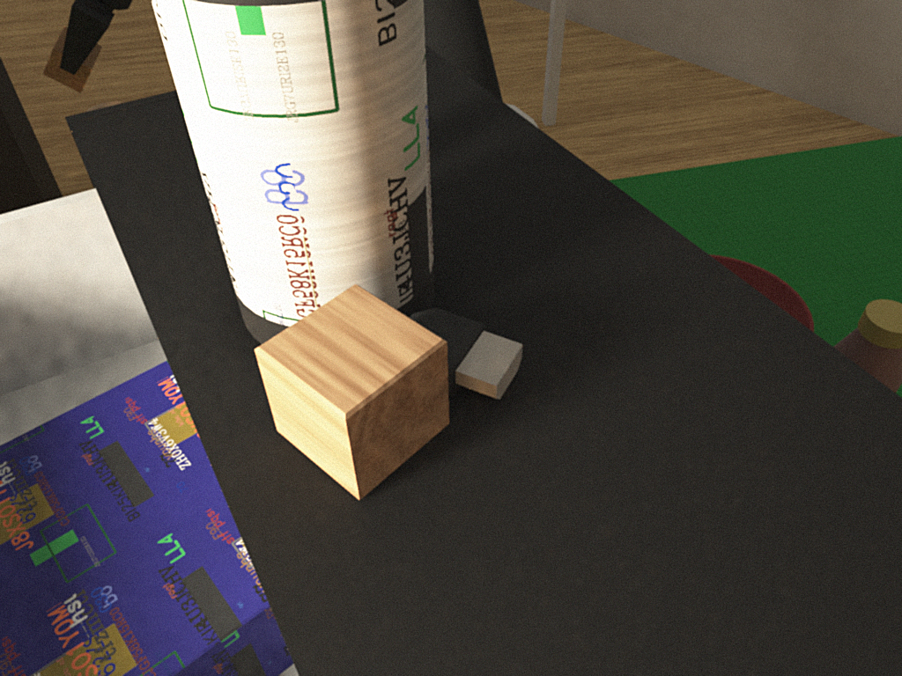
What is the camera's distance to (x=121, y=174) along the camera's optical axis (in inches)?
12.62

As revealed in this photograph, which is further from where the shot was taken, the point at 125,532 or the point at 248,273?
the point at 125,532

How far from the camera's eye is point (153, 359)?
1.400 ft

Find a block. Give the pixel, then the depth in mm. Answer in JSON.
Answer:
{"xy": [357, 387], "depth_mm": 182}

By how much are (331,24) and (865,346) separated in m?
0.409

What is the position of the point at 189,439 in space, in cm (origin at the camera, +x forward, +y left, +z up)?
(31.8, 11.2, -4.4)

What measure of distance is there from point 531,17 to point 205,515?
356.3 cm

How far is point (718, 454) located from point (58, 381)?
1.181ft

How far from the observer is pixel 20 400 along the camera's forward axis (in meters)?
0.405

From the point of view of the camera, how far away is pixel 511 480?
20.5 cm

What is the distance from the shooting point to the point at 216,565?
10.85 inches

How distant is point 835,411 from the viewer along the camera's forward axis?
0.724 ft

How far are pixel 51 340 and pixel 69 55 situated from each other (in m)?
0.500

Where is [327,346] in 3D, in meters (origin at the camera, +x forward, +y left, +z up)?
(0.193, 0.032, -0.002)

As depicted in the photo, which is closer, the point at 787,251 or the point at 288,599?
the point at 288,599

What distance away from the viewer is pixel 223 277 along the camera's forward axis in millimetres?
269

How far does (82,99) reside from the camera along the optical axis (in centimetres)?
292.5

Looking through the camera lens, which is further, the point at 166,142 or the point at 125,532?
the point at 166,142
